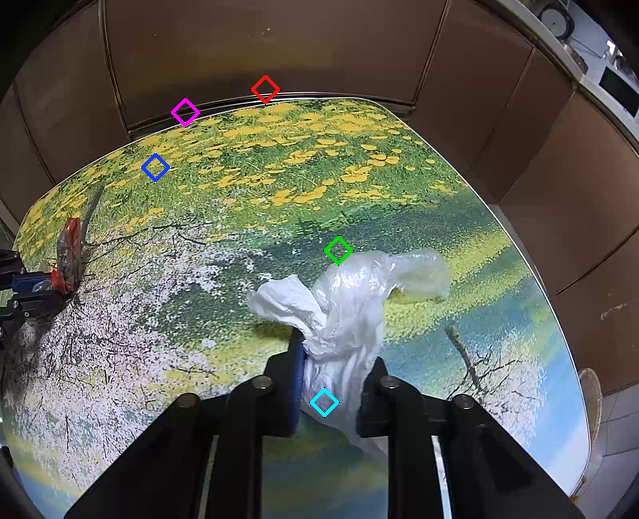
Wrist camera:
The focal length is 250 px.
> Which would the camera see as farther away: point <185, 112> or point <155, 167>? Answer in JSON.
{"value": "point <185, 112>"}
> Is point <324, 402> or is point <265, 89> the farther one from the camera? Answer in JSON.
{"value": "point <265, 89>"}
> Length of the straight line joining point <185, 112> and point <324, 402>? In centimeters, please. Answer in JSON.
{"value_cm": 45.8}
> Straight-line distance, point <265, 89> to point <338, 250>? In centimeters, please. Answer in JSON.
{"value_cm": 35.5}
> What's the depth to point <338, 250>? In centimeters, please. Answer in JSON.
{"value_cm": 15.9}
